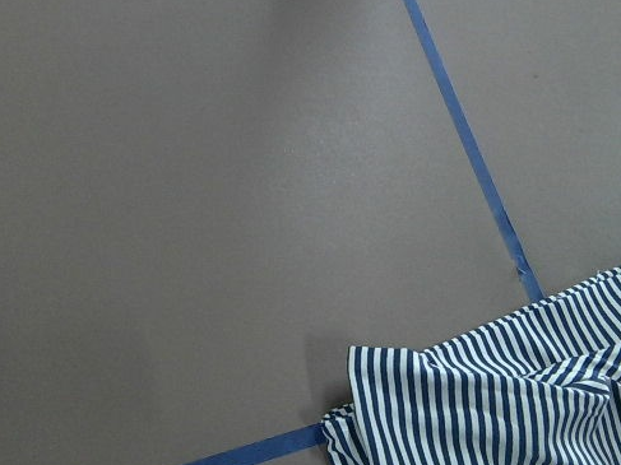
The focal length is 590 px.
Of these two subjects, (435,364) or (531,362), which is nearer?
(435,364)

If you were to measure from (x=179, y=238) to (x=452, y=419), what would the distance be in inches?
6.77

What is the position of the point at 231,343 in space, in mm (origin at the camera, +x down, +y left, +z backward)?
(57, 41, -309)

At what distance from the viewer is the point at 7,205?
1.027 ft

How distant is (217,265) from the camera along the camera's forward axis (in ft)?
1.058

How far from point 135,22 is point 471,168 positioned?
231 millimetres

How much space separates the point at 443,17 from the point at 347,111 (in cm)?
11.6

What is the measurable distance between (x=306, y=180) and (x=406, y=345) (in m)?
0.111

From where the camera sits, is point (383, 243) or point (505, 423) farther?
point (383, 243)

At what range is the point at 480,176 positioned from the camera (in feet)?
1.238

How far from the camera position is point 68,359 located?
291 mm

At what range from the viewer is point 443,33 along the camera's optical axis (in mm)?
416

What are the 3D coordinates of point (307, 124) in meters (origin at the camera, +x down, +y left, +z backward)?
(-0.067, 0.002, -0.366)

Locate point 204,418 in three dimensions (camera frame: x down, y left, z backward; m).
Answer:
(0.091, 0.052, -0.294)

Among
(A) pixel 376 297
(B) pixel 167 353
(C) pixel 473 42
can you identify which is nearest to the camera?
(B) pixel 167 353

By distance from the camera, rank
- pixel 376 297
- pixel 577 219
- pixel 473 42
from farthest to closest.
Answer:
1. pixel 473 42
2. pixel 577 219
3. pixel 376 297

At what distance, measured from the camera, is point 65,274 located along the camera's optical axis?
30.6 cm

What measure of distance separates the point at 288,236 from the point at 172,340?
8.5 centimetres

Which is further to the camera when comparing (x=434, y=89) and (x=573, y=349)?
(x=434, y=89)

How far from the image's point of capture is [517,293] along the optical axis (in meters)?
0.353

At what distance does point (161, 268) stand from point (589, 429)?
248mm

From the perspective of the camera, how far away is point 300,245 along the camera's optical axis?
0.336 meters

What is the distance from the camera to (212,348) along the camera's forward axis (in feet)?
1.006
